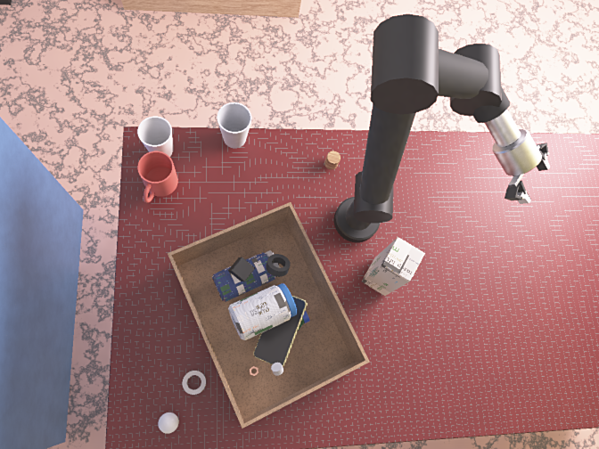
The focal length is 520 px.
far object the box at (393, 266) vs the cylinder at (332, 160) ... The cylinder.
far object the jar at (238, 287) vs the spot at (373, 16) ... The spot at (373, 16).
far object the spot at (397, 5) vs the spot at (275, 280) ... The spot at (397, 5).
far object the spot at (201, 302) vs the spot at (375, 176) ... The spot at (201, 302).
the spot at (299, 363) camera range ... 1.21 m.
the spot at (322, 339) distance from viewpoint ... 1.23 m.
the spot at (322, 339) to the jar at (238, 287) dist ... 0.24 m.
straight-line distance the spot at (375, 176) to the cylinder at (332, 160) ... 0.38 m.
